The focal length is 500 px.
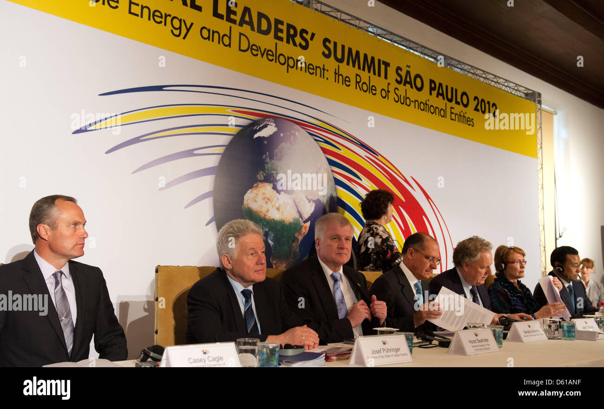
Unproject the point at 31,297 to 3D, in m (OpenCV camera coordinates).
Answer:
(-1.06, 0.36, 1.95)

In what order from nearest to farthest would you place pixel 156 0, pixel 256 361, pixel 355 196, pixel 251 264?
pixel 256 361, pixel 251 264, pixel 156 0, pixel 355 196

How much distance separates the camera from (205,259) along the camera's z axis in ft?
11.4

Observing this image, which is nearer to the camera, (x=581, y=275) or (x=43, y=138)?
(x=43, y=138)

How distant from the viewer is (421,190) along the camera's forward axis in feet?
17.1

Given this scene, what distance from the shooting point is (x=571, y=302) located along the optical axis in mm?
4496

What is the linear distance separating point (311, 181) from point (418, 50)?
235cm

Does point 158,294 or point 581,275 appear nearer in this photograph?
point 158,294

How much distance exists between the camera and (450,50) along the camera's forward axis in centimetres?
606

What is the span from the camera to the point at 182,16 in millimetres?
3418

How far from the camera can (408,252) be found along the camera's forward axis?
3131mm

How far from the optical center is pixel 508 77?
6.99 meters

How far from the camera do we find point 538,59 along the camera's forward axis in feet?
23.9

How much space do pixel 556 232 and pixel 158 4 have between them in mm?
6583

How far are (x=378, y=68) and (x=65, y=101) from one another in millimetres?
2998

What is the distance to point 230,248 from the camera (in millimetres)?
2291

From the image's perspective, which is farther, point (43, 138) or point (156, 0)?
point (156, 0)

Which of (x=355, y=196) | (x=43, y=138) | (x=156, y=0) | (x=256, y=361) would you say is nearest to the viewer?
(x=256, y=361)

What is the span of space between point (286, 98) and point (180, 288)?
7.04 ft

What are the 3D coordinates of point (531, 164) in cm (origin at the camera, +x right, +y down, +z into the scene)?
(315, -55, 684)

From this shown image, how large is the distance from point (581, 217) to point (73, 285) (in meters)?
8.11

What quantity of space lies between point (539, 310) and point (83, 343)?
295 cm
